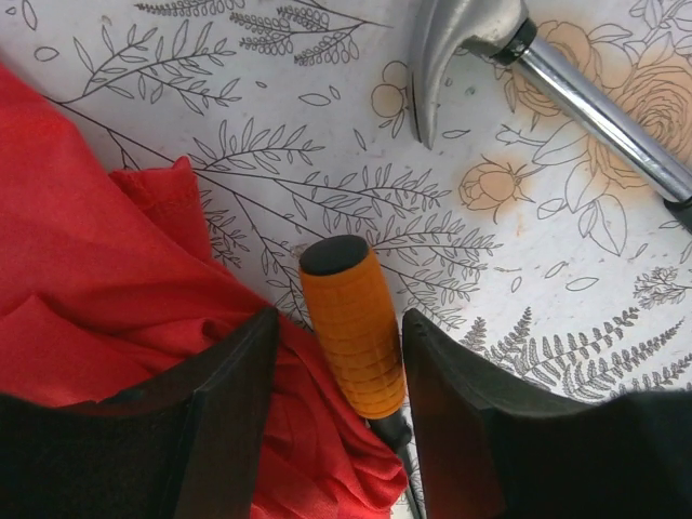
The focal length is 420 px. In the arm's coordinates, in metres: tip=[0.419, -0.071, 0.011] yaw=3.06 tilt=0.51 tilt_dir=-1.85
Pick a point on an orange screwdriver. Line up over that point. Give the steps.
Orange screwdriver: at (348, 314)
Spot straight below the gripper: (338, 317)
Error right in the image ~ 0.001 m
Error up in the image ~ 0.013 m
Image right, in the arm's axes = (cos(yaw), sin(yaw)) = (cos(3.06), sin(3.06)) = (-0.997, 0.082)
Image up, in the arm's axes = (-sin(yaw), cos(yaw)) = (-0.082, -0.997)
Move = error right * image right + error up * image up = 0.001 * (-0.997, 0.082) + 0.013 * (-0.082, -0.997) = (-0.002, -0.013) m
Goal = tip + move = (0.419, -0.071) + (-0.002, -0.013) = (0.417, -0.084) m
Distance to move = sqrt((-0.002)**2 + (-0.013)**2) = 0.013 m
Lined up before moving (within 0.02 m)? 0.013 < 0.02, so yes
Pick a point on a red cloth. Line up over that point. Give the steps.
Red cloth: at (98, 281)
Spot straight below the gripper: (338, 317)
Error right in the image ~ -0.067 m
Error up in the image ~ 0.027 m
Image right, in the arm's axes = (cos(yaw), sin(yaw)) = (cos(3.06), sin(3.06)) = (-0.997, 0.082)
Image up, in the arm's axes = (-sin(yaw), cos(yaw)) = (-0.082, -0.997)
Move = error right * image right + error up * image up = -0.067 * (-0.997, 0.082) + 0.027 * (-0.082, -0.997) = (0.065, -0.032) m
Goal = tip + move = (0.419, -0.071) + (0.065, -0.032) = (0.484, -0.103) m
Distance to move = sqrt(0.065**2 + (-0.032)**2) = 0.072 m
Lined up before moving (within 0.02 m)? 0.072 >= 0.02, so no
